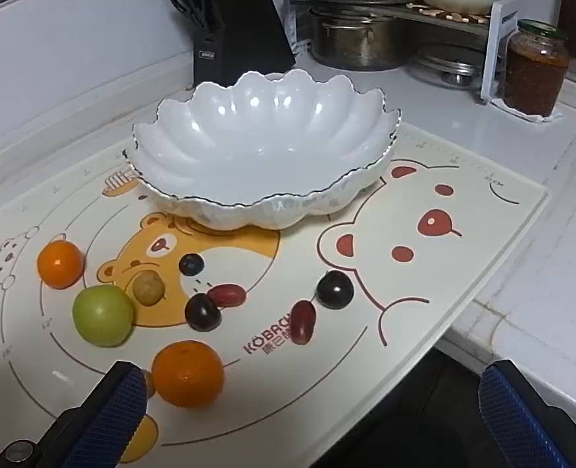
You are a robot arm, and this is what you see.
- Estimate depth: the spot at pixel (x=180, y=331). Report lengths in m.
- 0.303 metres
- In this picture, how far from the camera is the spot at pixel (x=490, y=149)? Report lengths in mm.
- 476 millimetres
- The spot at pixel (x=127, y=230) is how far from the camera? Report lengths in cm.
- 40.0 centimetres
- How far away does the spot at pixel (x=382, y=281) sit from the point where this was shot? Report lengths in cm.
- 32.5 centimetres
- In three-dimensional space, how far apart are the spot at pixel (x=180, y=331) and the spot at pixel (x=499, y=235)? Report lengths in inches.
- 11.8 inches
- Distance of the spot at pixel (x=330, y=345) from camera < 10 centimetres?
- No
